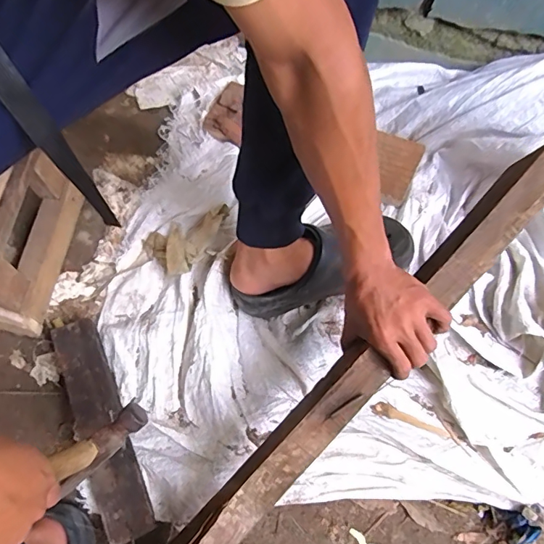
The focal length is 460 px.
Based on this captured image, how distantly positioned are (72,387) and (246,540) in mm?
321

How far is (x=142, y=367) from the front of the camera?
2.245 feet

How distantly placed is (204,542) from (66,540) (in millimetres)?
207

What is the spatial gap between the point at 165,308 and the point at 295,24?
478 mm

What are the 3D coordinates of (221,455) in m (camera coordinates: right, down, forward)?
(-0.071, 0.260, 0.633)

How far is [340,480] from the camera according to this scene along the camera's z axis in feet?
2.04

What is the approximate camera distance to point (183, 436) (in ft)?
2.10

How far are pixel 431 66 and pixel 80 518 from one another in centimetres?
89.4

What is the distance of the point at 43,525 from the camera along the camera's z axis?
55.6 centimetres

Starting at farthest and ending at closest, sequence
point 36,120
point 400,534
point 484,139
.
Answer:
point 484,139 > point 400,534 > point 36,120

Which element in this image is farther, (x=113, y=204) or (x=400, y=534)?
(x=113, y=204)

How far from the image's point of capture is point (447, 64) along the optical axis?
825 millimetres

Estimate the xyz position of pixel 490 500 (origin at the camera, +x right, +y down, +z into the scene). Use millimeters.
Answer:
(293, 307, 605)

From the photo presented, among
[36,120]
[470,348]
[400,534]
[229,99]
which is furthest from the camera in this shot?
[229,99]

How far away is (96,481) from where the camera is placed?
58.3 cm

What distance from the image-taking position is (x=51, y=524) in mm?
566

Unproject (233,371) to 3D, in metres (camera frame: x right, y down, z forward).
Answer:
(-0.058, 0.148, 0.679)

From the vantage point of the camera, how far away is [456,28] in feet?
2.59

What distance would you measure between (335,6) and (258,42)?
2.27 inches

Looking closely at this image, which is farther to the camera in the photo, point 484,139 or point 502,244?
point 484,139

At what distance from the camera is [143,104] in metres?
0.89

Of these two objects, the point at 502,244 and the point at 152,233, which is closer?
the point at 502,244

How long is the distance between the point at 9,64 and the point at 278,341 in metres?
0.47
